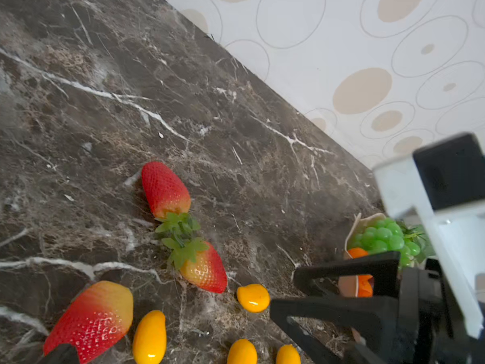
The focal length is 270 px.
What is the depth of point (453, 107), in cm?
56.1
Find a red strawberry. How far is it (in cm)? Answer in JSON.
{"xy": [93, 325], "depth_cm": 17.6}
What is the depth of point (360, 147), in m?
0.671
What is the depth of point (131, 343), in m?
0.213
